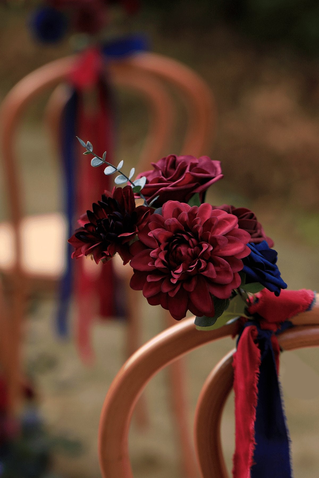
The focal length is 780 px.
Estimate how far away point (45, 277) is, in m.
1.532
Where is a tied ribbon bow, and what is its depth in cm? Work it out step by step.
Position in the image: (90, 185)
Opposite edges: (80, 355), (97, 49)
Span in pixels = √((97 − 80)² + (355 − 49)²) = 306 px
Actual span ≈ 58.1 cm
Distance from the camera = focal length × actual span / span in pixels = 780 × 58.1 / 306 = 148.1 cm
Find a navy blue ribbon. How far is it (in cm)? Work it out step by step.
Position in the image: (71, 167)
Opposite edges: (59, 335), (111, 41)
Span in pixels = √((111 − 59)² + (335 − 41)²) = 299 px
Actual span ≈ 56.7 cm
Distance from the camera = focal length × actual span / span in pixels = 780 × 56.7 / 299 = 147.9 cm
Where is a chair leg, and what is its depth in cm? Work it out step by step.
Position in the image: (132, 348)
Opposite edges: (129, 288), (142, 429)
Span in pixels = √((142 − 129)² + (429 − 288)²) = 142 px
Actual span ≈ 30.3 cm
Distance from the camera = focal length × actual span / span in pixels = 780 × 30.3 / 142 = 166.4 cm
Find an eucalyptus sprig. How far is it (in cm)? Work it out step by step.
Position in the image: (114, 169)
Opposite edges: (76, 137), (155, 200)
Span in pixels = √((155 − 76)² + (200 − 137)²) = 101 px
Actual span ≈ 9.2 cm
Distance from the camera = focal length × actual span / span in pixels = 780 × 9.2 / 101 = 71.0 cm
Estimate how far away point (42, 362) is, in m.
2.179
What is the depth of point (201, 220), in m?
0.679
